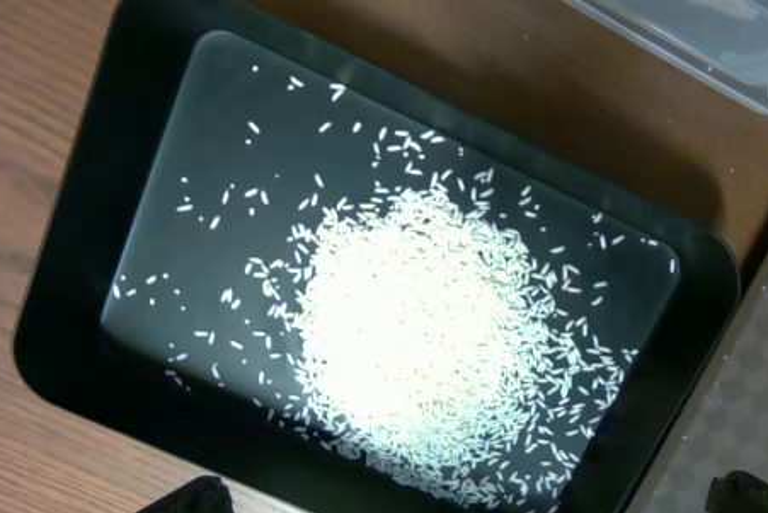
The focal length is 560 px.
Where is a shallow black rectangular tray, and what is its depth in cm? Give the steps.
Position in the image: (79, 372)
Edges: (66, 168), (669, 422)
Size in pixels = sqrt((669 - 66)^2 + (422 - 168)^2) = 654 px
Actual size ≈ 27.6 cm
Depth = focal length * actual size / size in pixels = 560 * 27.6 / 654 = 23.6 cm
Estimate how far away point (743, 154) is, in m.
0.255
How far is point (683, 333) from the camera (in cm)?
25.8
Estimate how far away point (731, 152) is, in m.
0.255
